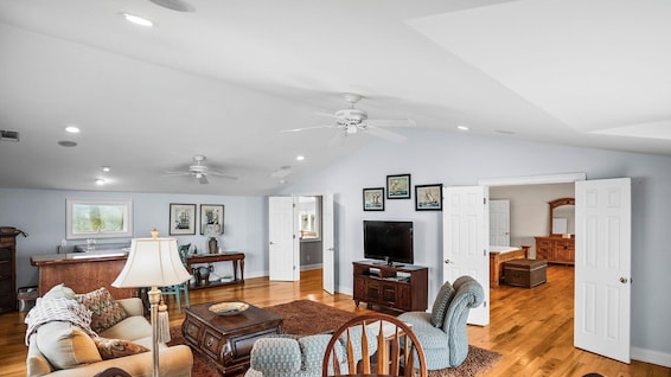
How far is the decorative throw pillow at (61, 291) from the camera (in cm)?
358.1
